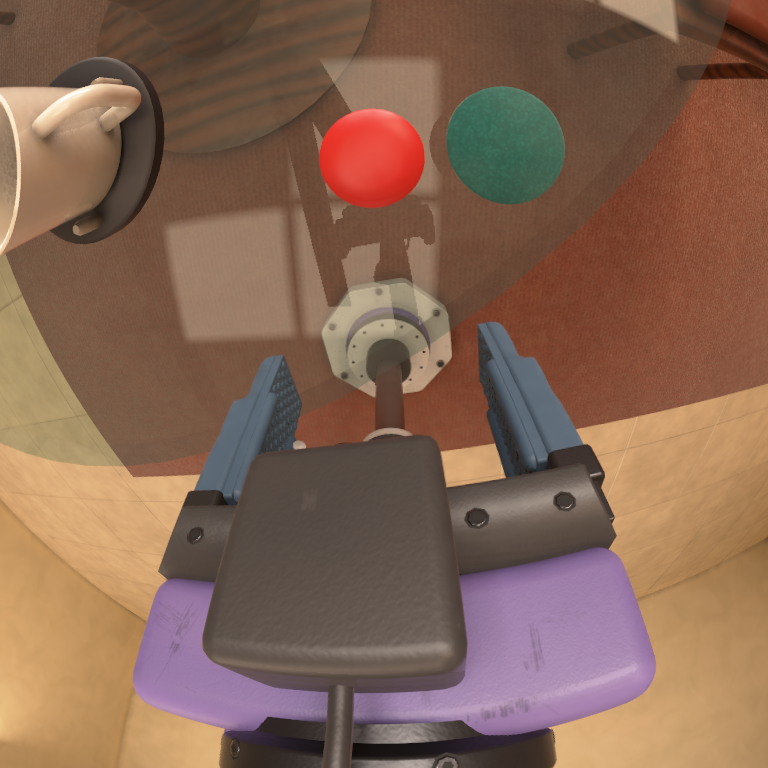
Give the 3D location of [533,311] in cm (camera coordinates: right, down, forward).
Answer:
(44.0, -21.3, 101.8)

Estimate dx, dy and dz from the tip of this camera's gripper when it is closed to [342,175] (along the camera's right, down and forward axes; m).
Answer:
(-0.022, -0.101, 0.014)

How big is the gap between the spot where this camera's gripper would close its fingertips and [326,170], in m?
0.11

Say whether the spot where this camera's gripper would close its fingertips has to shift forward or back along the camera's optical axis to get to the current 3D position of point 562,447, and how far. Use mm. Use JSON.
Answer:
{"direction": "back", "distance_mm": 72}

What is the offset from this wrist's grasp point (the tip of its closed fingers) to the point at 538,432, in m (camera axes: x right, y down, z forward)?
(0.041, 0.021, -0.065)

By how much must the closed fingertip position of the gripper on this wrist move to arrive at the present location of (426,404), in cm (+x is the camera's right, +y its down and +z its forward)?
(14.0, 7.5, 106.1)

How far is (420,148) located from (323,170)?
0.171 ft

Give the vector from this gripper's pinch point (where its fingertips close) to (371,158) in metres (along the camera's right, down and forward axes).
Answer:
(-0.006, -0.108, 0.008)

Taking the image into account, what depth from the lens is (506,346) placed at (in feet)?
0.42

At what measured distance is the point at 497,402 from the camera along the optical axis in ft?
0.41

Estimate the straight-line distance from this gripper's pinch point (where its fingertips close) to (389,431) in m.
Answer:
0.52

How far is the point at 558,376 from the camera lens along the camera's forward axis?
1.15 meters

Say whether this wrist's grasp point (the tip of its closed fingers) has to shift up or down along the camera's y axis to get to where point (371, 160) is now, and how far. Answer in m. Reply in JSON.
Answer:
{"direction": "up", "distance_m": 0.107}

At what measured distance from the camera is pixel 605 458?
1.41 metres

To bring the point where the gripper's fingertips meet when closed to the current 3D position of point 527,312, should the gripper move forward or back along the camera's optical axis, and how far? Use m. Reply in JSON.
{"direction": "forward", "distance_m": 0.862}

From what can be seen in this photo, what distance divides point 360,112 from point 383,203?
0.05 m

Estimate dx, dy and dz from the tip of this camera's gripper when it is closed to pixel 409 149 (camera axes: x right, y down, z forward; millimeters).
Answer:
(13, -113, 6)

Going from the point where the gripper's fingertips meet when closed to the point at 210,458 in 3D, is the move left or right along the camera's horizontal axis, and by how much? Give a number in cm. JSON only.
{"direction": "left", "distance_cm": 5.4}

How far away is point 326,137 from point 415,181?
0.05 m

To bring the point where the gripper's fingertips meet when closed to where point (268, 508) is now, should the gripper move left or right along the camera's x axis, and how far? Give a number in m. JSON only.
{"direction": "left", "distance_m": 0.016}
